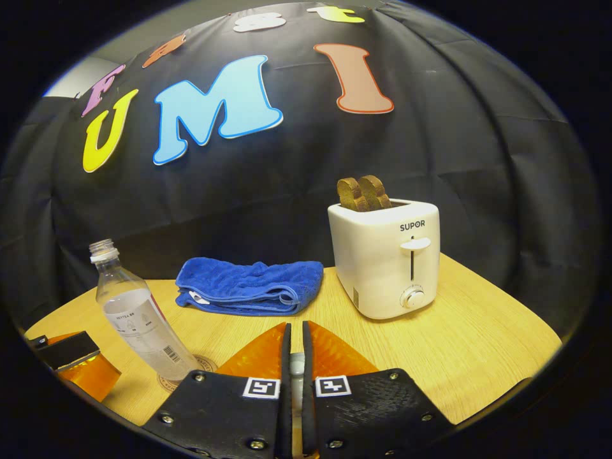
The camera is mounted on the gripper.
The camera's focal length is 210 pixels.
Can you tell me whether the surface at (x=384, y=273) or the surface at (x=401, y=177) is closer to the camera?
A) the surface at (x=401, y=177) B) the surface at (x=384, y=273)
B) the surface at (x=384, y=273)

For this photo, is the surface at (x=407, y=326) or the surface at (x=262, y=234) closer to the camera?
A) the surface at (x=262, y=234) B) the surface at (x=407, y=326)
B) the surface at (x=407, y=326)

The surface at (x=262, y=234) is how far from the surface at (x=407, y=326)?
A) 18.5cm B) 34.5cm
B) 34.5cm

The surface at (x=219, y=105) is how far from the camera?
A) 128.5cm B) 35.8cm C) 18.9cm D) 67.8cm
B) 35.8cm

